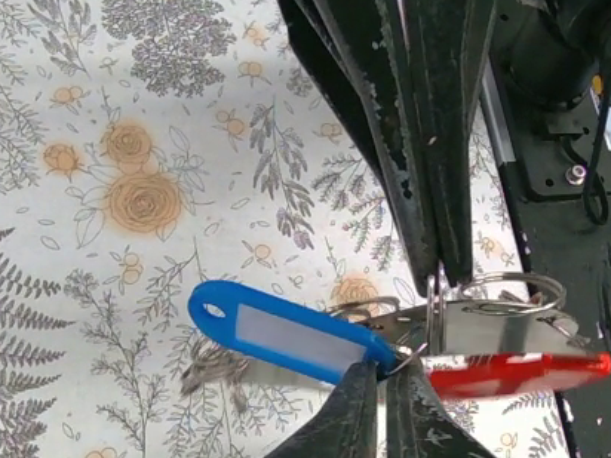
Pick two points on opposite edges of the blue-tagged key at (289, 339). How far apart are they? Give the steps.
Physical size ≈ 1.6 cm
Endpoints: (281, 365), (301, 306)
Size in the image = sqrt((301 - 281)^2 + (365 - 306)^2) = 62 px
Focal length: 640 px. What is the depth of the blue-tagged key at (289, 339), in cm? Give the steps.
Distance from the camera = focal length * physical size / size in the image = 640 * 1.6 / 62 = 16.5 cm
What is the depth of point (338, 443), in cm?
9.3
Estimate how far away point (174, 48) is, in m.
0.424
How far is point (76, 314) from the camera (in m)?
0.357
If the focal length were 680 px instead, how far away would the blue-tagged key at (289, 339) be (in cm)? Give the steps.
Distance from the camera = focal length * physical size / size in the image = 680 * 1.6 / 62 = 17.5 cm
